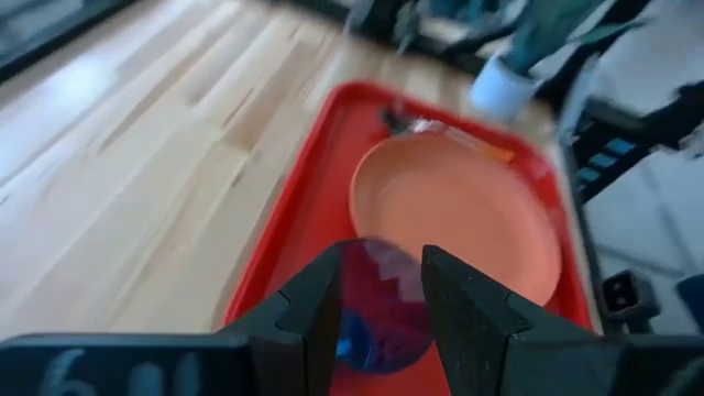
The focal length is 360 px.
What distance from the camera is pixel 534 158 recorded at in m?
0.543

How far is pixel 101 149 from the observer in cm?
37.9

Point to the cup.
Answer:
[378, 297]

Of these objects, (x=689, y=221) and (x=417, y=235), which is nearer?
(x=417, y=235)

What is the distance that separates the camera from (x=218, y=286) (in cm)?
32.4

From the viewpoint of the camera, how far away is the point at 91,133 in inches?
15.24

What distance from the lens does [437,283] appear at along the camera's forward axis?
9.2 centimetres

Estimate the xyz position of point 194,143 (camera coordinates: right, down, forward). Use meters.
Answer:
(-0.188, -0.067, 0.416)

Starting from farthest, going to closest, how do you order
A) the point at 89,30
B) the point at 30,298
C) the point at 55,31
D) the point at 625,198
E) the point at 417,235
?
the point at 625,198 → the point at 89,30 → the point at 55,31 → the point at 417,235 → the point at 30,298

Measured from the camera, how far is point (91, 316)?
284 mm

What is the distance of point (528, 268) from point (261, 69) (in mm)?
452

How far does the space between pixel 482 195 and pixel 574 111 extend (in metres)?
0.293

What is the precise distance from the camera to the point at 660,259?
1.719 metres

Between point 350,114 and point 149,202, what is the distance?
0.287m

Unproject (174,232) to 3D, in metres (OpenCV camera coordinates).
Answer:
(-0.175, 0.031, 0.345)

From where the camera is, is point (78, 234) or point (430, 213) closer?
point (78, 234)

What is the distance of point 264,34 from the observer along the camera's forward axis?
0.590 meters

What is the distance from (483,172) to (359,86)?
0.221 meters
